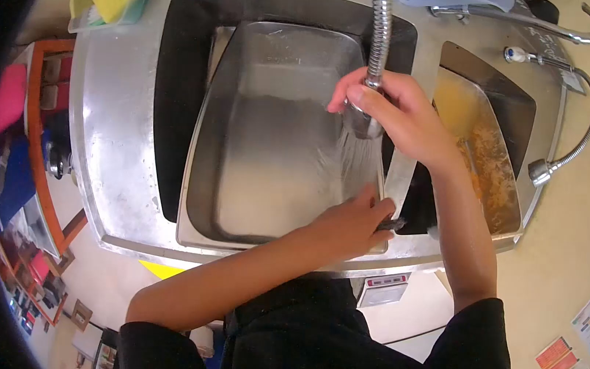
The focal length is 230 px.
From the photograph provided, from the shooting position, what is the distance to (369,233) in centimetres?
29.7

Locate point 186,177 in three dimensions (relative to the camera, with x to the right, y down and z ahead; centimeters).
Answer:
(-16.9, -0.9, 32.1)

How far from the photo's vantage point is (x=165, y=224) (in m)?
0.43

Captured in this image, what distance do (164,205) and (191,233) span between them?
16.9 cm

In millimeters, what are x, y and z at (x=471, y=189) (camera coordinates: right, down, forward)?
(198, 7, 199)

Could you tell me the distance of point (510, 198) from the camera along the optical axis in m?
0.45

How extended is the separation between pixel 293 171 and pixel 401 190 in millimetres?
240

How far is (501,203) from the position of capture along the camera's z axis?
0.48 metres

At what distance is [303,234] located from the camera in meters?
0.29

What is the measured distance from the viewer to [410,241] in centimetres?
50.8

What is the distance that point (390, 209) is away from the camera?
31.5 cm

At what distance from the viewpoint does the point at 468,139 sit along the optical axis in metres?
0.62

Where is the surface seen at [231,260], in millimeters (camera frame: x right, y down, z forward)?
(-81, 93, 261)

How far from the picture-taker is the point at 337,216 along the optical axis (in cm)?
30.4
